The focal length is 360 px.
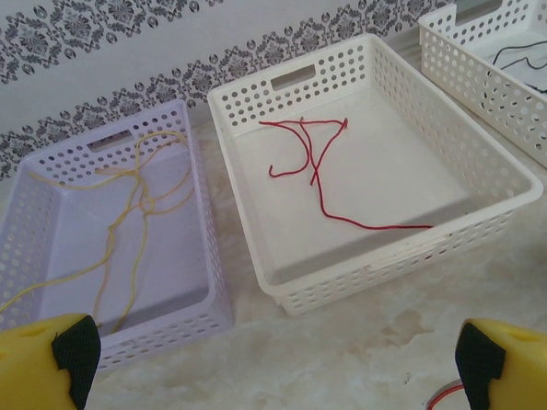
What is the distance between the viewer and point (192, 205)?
49.1cm

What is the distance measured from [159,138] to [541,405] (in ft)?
1.790

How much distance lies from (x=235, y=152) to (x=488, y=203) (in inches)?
12.64

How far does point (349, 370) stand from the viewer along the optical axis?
0.322 meters

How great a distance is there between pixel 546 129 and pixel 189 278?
1.371 ft

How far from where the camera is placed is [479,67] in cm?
42.5

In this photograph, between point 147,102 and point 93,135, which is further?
point 147,102

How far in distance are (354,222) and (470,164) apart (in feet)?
0.445

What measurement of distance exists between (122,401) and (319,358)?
19.7cm

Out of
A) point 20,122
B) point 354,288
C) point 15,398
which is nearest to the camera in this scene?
point 15,398

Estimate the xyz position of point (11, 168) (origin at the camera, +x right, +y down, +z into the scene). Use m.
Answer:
(-0.420, -0.058, 0.574)

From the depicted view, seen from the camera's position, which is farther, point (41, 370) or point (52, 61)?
point (52, 61)

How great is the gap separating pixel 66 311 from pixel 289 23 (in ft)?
1.612

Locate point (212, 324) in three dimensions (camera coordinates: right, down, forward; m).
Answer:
(-0.059, 0.114, 0.347)

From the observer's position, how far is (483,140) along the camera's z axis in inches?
13.61

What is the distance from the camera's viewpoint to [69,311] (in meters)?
0.430

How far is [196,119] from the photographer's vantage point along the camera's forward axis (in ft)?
1.978

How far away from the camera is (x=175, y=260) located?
1.444 ft

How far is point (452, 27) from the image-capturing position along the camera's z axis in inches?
20.55

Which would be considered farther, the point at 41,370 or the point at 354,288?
the point at 354,288

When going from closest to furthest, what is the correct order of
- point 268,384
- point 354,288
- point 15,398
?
point 15,398, point 268,384, point 354,288

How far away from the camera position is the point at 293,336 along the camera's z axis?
353 mm

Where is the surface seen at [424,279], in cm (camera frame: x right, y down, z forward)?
(15.0, 7.3, 35.8)
